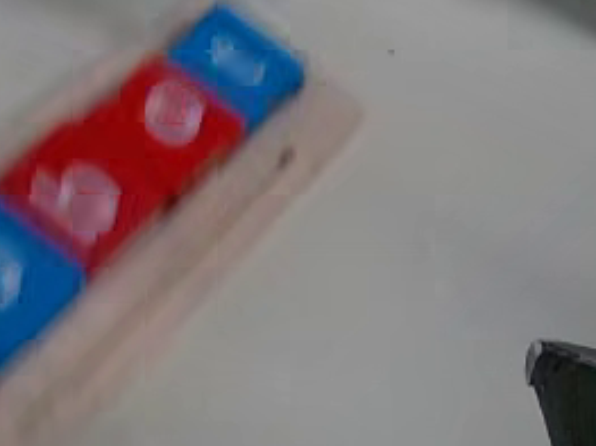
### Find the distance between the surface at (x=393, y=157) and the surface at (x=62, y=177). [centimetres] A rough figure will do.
10 centimetres.

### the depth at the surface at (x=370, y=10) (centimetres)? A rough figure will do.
29 centimetres.

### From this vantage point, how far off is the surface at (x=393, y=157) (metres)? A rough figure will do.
0.26 metres.

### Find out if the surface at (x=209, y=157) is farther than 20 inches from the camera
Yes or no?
No.

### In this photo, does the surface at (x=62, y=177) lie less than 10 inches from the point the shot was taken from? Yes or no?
Yes.

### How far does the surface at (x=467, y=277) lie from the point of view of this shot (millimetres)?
240 millimetres.

